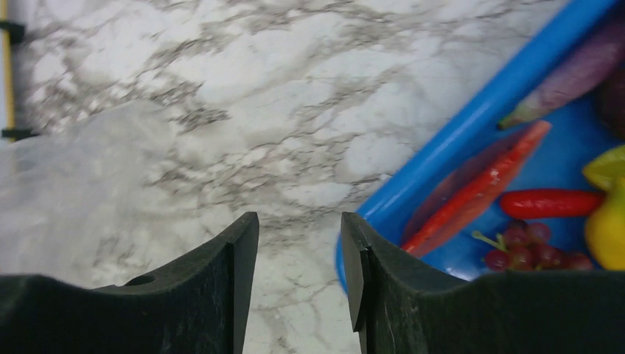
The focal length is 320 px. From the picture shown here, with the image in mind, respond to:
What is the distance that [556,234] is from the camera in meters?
0.273

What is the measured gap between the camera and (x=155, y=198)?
396mm

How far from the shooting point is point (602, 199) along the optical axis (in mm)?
255

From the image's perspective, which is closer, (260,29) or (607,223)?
(607,223)

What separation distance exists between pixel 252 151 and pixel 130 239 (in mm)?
199

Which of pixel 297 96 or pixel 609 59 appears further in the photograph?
pixel 297 96

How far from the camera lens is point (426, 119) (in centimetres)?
32.1

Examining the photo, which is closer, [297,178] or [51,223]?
[297,178]

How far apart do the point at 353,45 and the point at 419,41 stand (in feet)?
0.220

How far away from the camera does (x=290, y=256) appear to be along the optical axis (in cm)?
35.2

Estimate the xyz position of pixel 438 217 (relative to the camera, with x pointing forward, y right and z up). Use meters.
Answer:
(0.256, 0.100, -0.031)

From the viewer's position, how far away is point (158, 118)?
39.6 cm

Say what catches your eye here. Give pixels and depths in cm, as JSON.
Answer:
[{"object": "chili", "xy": [553, 203], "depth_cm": 26.5}]

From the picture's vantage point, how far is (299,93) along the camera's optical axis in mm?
353

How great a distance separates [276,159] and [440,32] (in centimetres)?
21.4

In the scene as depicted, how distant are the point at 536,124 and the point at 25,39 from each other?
637mm

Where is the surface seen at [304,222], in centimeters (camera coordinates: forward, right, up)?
(34.9, -1.1, -4.7)

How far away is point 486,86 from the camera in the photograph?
196 millimetres
